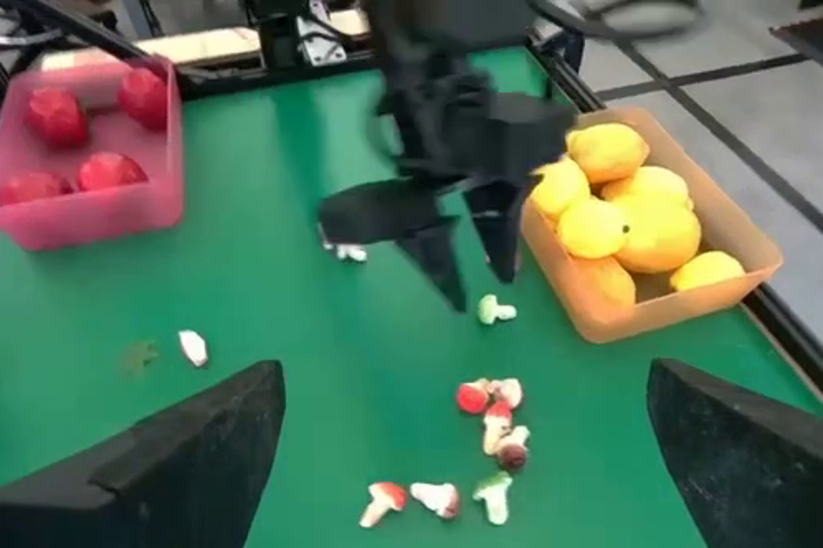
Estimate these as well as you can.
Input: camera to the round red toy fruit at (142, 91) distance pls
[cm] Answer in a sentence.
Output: The estimated depth of the round red toy fruit at (142, 91) from the camera is 66.4 centimeters.
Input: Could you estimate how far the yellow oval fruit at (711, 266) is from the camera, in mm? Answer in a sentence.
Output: The estimated depth of the yellow oval fruit at (711, 266) from the camera is 487 millimeters.
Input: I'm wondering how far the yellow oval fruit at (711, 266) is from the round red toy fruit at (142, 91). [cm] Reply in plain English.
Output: Straight-line distance, the round red toy fruit at (142, 91) to the yellow oval fruit at (711, 266): 67.0 centimeters.
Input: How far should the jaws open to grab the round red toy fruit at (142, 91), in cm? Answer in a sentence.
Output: Width-wise, the round red toy fruit at (142, 91) comes in at 6.3 centimeters.
